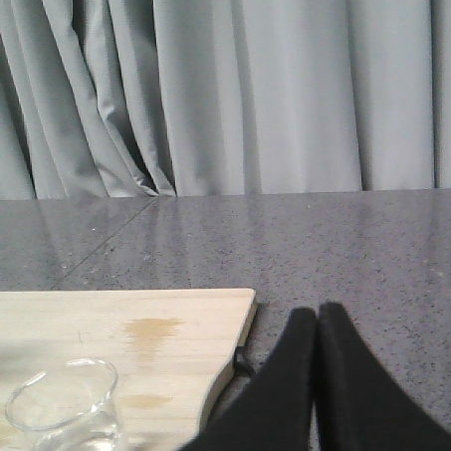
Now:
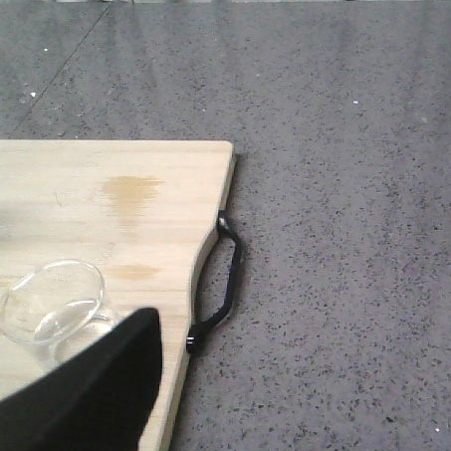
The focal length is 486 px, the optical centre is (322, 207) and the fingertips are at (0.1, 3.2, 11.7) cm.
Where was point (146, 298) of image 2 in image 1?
[154, 425]
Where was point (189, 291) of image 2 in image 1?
[199, 419]
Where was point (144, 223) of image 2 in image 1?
[161, 357]
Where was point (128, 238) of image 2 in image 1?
[144, 371]
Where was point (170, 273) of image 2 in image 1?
[181, 402]
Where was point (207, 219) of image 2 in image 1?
[224, 353]
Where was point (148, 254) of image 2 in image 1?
[162, 385]
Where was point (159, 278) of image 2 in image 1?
[170, 406]
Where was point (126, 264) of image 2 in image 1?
[138, 394]
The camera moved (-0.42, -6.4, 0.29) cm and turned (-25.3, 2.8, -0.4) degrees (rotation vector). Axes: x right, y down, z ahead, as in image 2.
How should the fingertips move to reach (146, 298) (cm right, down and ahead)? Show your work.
Match in image 1: (154, 425)
Lens distortion: small
Corrected for the turn = (154, 425) rotated by (25.3, -2.8, 0.4) degrees = (142, 198)
Parallax in y = 198 - 298 = -100 px
Pixels from centre = 198 - 207 = -9 px
Depth = (focal length × move down - pixels from centre × move ahead) / parallax = (486 × (-6.4) - (-9) × 0.29) / (-100) = (-3110.4 - (-2.61)) / (-100) = -3107.79 / (-100) = 31.1 cm
Right of the camera = (x - centre x) × depth / focal length = (146 - 322) × 31.1 / 486 = -11.3 cm
Down from the camera = (y - centre y) × depth / focal length = (298 - 207) × 31.1 / 486 = 5.8 cm
Offset = (right, down, depth) - fingertips = (-11.3, 5.8, 31.1) - (0.1, 3.2, 11.7) = (-11.4, 2.6, 19.4) cm
Between the fingers? no
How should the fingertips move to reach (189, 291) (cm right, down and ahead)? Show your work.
Match in image 1: (199, 419)
Lens distortion: small
Corrected for the turn = (199, 419) rotated by (25.3, -2.8, 0.4) degrees = (184, 193)
Parallax in y = 193 - 291 = -98 px
Pixels from centre = 193 - 207 = -14 px
Depth = (focal length × move down - pixels from centre × move ahead) / parallax = (486 × (-6.4) - (-14) × 0.29) / (-98) = (-3110.4 - (-4.06)) / (-98) = -3106.34 / (-98) = 31.7 cm
Right of the camera = (x - centre x) × depth / focal length = (189 - 322) × 31.7 / 486 = -8.7 cm
Down from the camera = (y - centre y) × depth / focal length = (291 - 207) × 31.7 / 486 = 5.5 cm
Offset = (right, down, depth) - fingertips = (-8.7, 5.5, 31.7) - (0.1, 3.2, 11.7) = (-8.8, 2.3, 20.0) cm
Between the fingers? no
